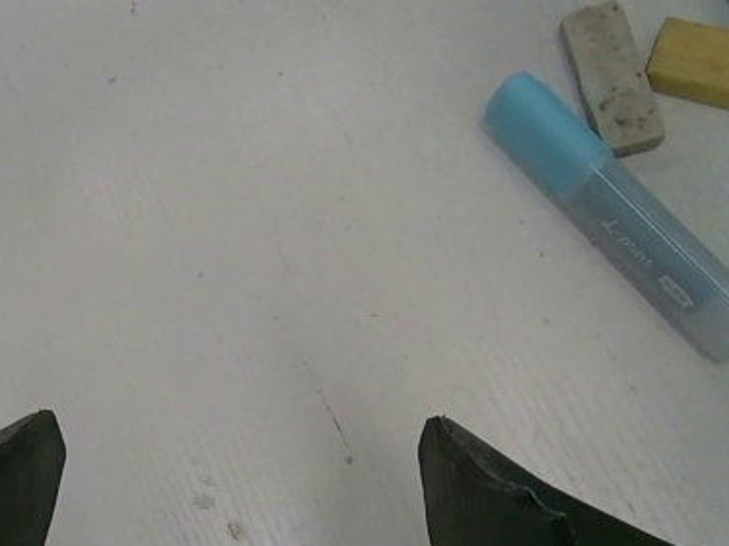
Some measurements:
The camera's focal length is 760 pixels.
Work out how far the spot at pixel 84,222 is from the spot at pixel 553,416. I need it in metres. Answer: 0.193
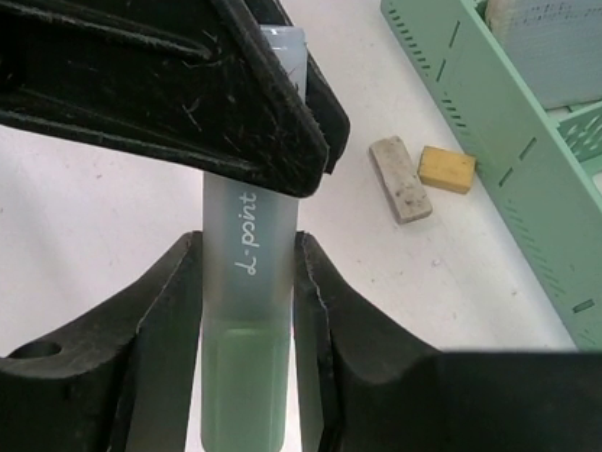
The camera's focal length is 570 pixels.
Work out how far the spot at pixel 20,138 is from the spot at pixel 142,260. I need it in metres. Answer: 0.128
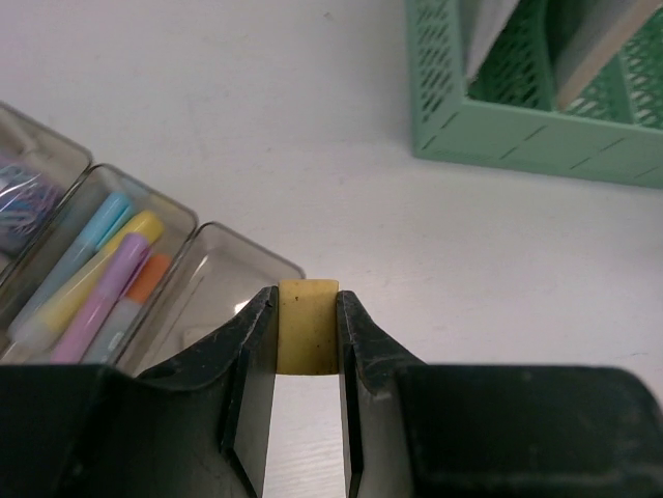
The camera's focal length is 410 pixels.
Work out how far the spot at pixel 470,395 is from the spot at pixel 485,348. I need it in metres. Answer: 0.352
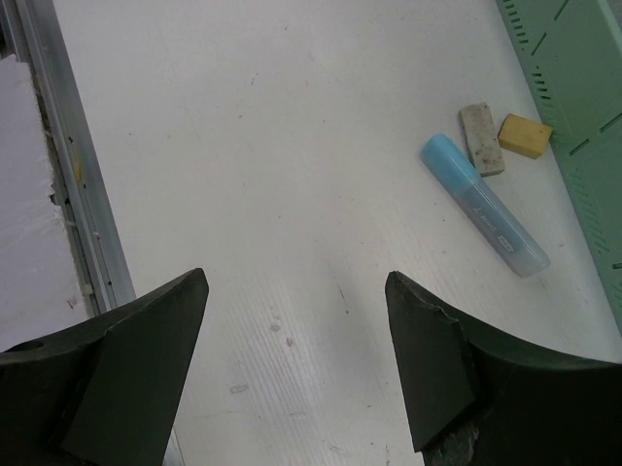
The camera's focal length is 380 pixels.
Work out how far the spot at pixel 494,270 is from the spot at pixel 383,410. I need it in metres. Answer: 0.126
